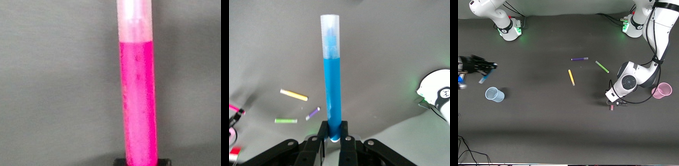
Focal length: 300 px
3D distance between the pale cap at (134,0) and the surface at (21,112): 10 cm
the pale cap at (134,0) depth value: 12 cm
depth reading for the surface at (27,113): 18 cm
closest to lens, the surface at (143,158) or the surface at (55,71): the surface at (143,158)
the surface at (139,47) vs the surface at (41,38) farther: the surface at (41,38)
